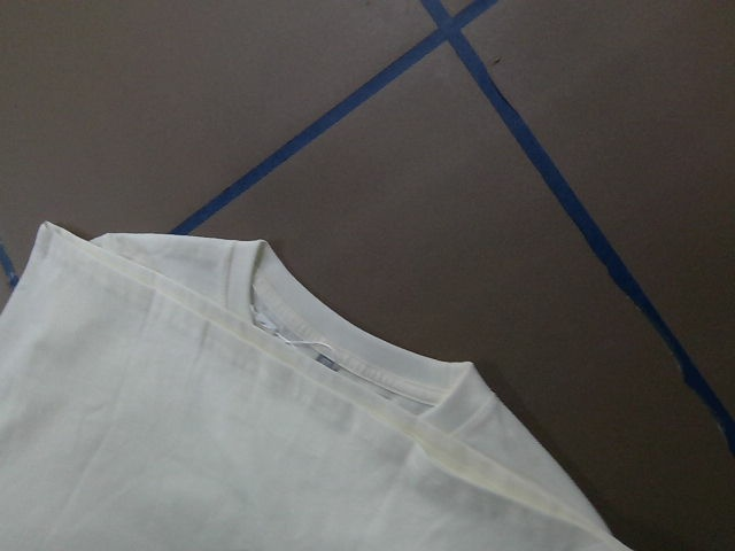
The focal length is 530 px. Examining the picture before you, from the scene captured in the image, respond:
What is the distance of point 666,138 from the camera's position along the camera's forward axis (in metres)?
0.303

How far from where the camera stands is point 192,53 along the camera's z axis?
0.401 metres

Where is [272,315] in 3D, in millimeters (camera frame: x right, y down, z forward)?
(-65, 28, 360)

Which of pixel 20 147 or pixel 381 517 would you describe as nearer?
pixel 381 517

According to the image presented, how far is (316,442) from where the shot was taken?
13.56 inches

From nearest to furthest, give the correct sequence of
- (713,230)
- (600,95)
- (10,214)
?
(713,230)
(600,95)
(10,214)

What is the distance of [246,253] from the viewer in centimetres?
37.0

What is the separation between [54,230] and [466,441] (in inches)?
13.97

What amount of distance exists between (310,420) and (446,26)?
0.271 meters

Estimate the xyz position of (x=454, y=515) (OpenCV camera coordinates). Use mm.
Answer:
(51, 146, 320)

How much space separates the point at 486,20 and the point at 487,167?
95 millimetres

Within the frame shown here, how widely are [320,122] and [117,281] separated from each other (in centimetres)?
19.5

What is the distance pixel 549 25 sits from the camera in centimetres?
32.6

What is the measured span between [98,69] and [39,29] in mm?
78

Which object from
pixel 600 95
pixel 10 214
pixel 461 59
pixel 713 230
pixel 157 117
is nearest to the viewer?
pixel 713 230

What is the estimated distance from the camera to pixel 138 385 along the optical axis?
0.390 m

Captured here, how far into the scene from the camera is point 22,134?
17.56 inches

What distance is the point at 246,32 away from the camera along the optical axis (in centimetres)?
38.9

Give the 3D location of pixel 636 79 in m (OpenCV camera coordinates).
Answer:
(0.156, -0.114, 0.310)

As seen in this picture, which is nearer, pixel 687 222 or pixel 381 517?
pixel 687 222

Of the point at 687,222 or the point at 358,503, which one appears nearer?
the point at 687,222

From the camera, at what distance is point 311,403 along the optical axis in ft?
1.139

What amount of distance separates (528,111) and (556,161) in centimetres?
3.6
